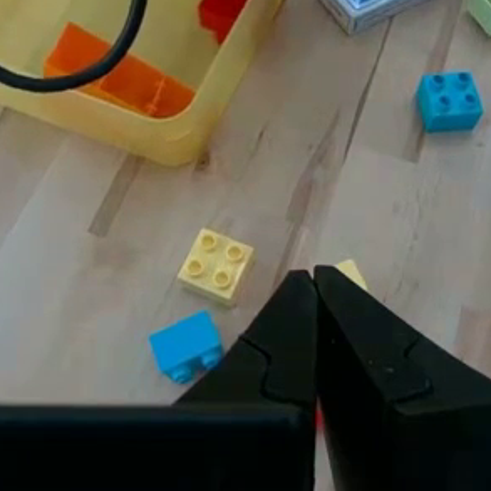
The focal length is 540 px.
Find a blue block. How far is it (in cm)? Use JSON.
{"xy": [186, 347], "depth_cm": 26.4}
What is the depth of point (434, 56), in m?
0.378
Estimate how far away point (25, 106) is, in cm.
34.5
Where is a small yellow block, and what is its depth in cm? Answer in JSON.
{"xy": [217, 263], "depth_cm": 29.5}
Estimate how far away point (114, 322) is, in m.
0.302
